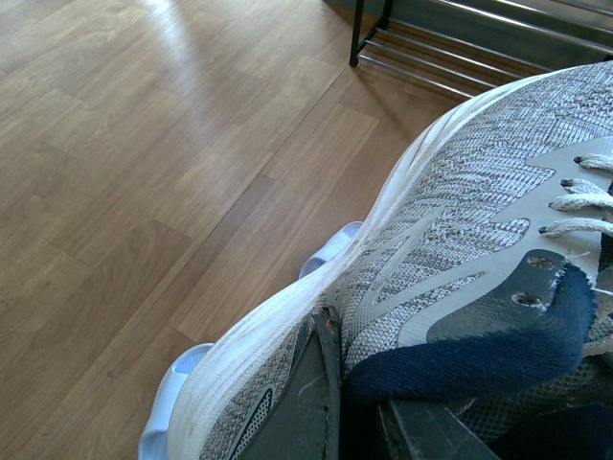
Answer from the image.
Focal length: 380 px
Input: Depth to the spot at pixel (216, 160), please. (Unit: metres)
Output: 0.773 m
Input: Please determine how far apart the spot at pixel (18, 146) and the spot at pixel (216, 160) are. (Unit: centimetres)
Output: 43.6 cm
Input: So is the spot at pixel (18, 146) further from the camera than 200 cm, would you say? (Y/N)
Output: N
